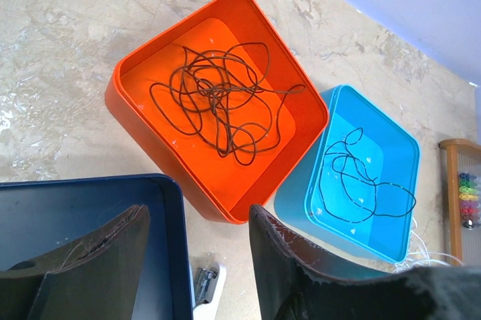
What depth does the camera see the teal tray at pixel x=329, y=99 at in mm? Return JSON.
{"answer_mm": 356}
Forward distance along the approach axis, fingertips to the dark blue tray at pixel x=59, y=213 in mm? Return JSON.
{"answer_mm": 53}
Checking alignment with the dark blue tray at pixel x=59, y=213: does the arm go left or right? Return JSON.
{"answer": "left"}
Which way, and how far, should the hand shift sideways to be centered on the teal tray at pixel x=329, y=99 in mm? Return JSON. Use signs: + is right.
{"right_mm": 153}
